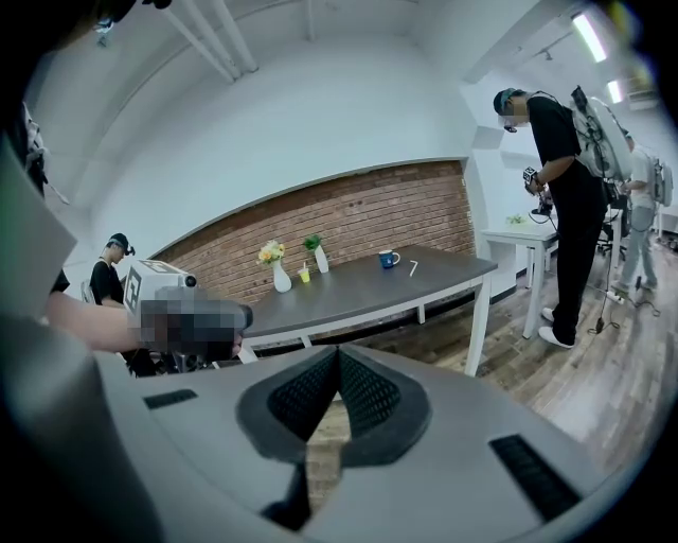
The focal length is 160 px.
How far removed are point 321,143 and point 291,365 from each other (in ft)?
4.45

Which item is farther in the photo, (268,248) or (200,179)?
(200,179)

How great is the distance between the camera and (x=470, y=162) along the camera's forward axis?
103.5cm

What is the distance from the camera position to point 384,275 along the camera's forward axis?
31.55 inches

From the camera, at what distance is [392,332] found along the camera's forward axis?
56.30 inches

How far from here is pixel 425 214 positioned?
4.139ft

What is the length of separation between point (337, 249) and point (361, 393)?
1254 millimetres

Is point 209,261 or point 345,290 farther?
point 209,261

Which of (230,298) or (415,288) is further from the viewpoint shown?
(230,298)

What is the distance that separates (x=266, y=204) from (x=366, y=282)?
1059 mm

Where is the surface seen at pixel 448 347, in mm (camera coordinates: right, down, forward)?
(865, 633, 1043)

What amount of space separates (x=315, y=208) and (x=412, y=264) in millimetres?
861

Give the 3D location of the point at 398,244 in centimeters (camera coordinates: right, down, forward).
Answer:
(50.9, -19.4, 131.1)

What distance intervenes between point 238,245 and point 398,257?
4.302 feet

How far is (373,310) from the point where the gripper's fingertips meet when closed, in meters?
0.46

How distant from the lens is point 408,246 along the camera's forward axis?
1283 mm

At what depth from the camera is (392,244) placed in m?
1.31

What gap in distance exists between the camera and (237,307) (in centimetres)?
15.4

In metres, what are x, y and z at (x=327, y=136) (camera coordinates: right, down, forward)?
(-0.085, -0.984, 1.005)

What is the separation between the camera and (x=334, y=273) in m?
1.11

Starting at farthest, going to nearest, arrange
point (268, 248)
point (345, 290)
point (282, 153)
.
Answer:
point (282, 153) → point (268, 248) → point (345, 290)

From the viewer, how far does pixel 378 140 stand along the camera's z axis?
1014 mm

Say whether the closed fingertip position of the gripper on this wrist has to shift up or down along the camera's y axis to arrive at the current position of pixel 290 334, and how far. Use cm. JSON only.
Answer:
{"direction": "down", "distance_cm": 19.9}

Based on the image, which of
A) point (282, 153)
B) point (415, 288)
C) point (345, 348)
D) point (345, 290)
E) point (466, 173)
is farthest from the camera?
point (466, 173)

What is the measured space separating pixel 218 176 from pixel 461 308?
2.58 metres

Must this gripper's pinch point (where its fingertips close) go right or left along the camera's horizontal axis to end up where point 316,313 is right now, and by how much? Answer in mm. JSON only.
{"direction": "left", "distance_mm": 80}

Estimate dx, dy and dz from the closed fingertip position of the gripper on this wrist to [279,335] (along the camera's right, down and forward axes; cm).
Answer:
(-22.1, 20.7, 45.3)
